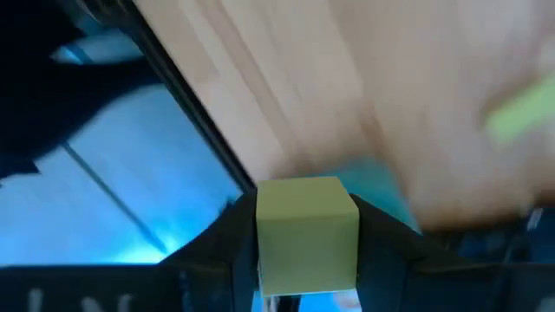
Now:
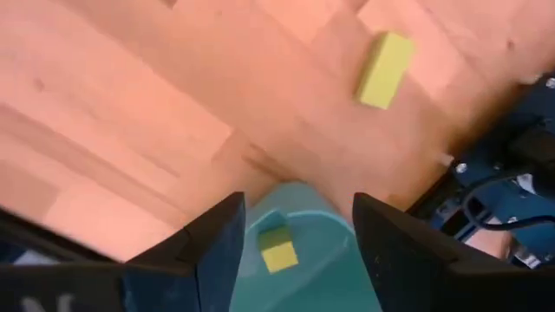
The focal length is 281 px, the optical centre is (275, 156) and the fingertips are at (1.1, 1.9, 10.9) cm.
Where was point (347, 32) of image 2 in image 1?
[512, 68]
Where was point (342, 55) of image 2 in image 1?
[495, 84]
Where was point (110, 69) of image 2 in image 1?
out of view
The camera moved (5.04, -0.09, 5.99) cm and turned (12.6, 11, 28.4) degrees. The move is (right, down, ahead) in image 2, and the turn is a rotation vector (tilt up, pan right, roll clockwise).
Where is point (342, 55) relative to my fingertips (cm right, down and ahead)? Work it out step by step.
In image 1: (495, 84)
Lens distortion: small
Without the rotation = (495, 84) rotated by (-12.6, -11, -28.4) degrees = (375, 81)
Disparity in x = 375 - 342 = 33 px
Pixels from centre = 375 - 275 = 100 px
Depth = (focal length * move right - pixels from centre * move ahead) / disparity = (281 * 5.04 - 100 * 5.99) / 33 = (1416.24 - 599) / 33 = 817.24 / 33 = 24.8 cm
Right of the camera = (x - centre x) * depth / focal length = (342 - 275) * 24.8 / 281 = 5.9 cm
Down from the camera = (y - centre y) * depth / focal length = (55 - 156) * 24.8 / 281 = -8.9 cm
From the fingertips = (right, down, depth) - fingertips = (5.9, -8.9, 24.8) - (1.1, 1.9, 10.9) = (4.8, -10.8, 13.9) cm
Between the fingers? no
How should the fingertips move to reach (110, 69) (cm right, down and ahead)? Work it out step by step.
In image 1: out of view, so can't triangulate
Depth by eye: about 22.5 cm
Right of the camera = (x - centre x) * depth / focal length = (110 - 275) * 22.5 / 281 = -13.2 cm
Down from the camera = (y - centre y) * depth / focal length = (69 - 156) * 22.5 / 281 = -7.0 cm
From the fingertips = (right, down, depth) - fingertips = (-13.2, -7.0, 22.5) - (1.1, 1.9, 10.9) = (-14.3, -8.9, 11.6) cm
Between the fingers? no
